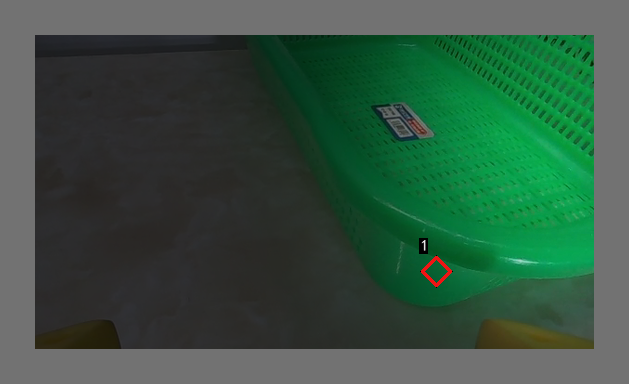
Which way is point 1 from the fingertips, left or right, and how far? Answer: Right: 0.057 meters
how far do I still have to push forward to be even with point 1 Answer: 0.054 meters
